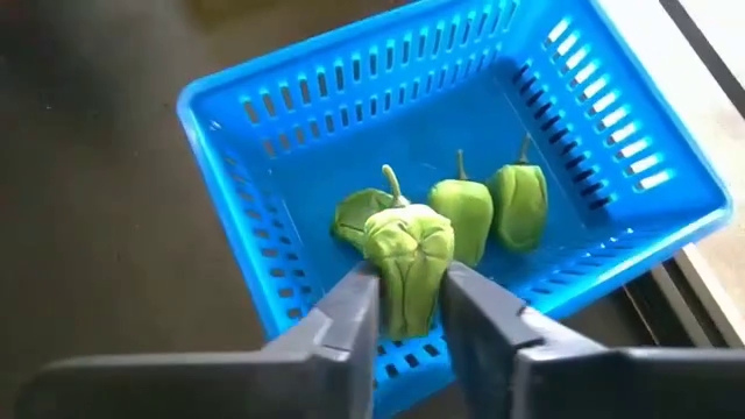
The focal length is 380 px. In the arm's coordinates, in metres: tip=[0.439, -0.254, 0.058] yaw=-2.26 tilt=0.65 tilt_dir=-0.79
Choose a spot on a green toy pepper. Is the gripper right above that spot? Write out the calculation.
Green toy pepper: at (406, 251)
Spot straight below the gripper: (416, 274)
Error right in the picture ≈ -0.005 m
Error up in the picture ≈ 0.004 m
Picture right, in the arm's axes = (cos(yaw), sin(yaw)) = (cos(-2.26), sin(-2.26)) = (-0.636, -0.772)
Picture up, in the arm's axes = (-sin(yaw), cos(yaw)) = (0.772, -0.636)
Move = error right × picture right + error up × picture up = -0.005 × (-0.636, -0.772) + 0.004 × (0.772, -0.636) = (0.006, 0.001) m
Goal = tip + move = (0.439, -0.254) + (0.006, 0.001) = (0.445, -0.253) m
Length of the move = √(0.006² + 0.001²) = 0.006 m
Lined up (within 0.02 m)? 0.006 < 0.02, so yes
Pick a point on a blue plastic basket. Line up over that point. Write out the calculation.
Blue plastic basket: at (279, 128)
Spot straight below the gripper: (416, 274)
Error right in the picture ≈ -0.049 m
Error up in the picture ≈ 0.061 m
Picture right, in the arm's axes = (cos(yaw), sin(yaw)) = (cos(-2.26), sin(-2.26)) = (-0.636, -0.772)
Picture up, in the arm's axes = (-sin(yaw), cos(yaw)) = (0.772, -0.636)
Move = error right × picture right + error up × picture up = -0.049 × (-0.636, -0.772) + 0.061 × (0.772, -0.636) = (0.078, -0.001) m
Goal = tip + move = (0.439, -0.254) + (0.078, -0.001) = (0.517, -0.255) m
Length of the move = √(0.078² + (-0.001)²) = 0.078 m
Already lined up (within 0.02 m)? 0.078 ≥ 0.02, so no
